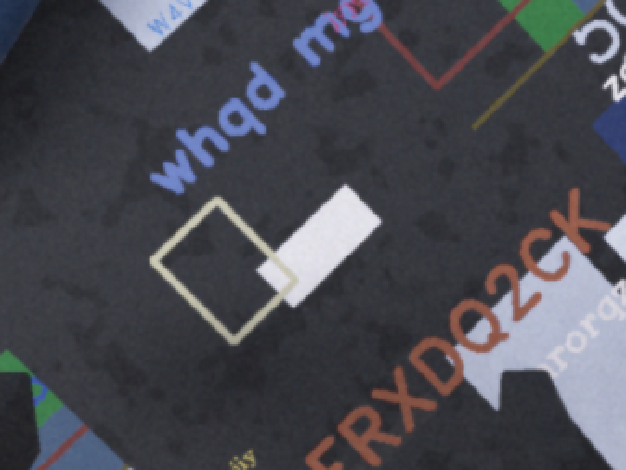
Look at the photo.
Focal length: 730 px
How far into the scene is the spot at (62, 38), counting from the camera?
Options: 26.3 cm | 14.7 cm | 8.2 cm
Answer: 14.7 cm
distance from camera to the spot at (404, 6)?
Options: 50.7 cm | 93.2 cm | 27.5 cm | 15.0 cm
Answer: 15.0 cm
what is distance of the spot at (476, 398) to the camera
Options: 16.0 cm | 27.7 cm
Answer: 16.0 cm
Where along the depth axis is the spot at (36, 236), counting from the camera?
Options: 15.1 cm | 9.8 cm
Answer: 15.1 cm
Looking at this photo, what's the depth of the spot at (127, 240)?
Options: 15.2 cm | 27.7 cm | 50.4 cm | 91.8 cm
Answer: 15.2 cm
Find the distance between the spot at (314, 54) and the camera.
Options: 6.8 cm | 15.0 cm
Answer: 15.0 cm
